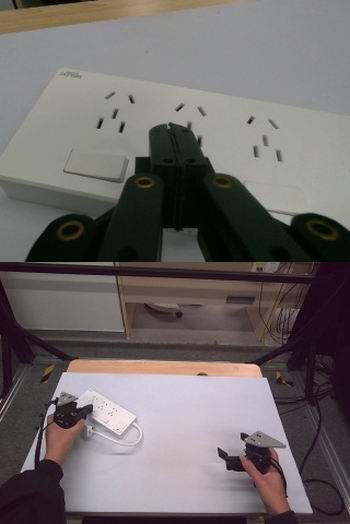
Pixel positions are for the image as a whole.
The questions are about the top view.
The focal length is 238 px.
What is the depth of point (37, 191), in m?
0.12
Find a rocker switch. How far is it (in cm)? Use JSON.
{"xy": [94, 164], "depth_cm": 11.7}
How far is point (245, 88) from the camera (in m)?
0.20
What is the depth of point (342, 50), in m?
0.25
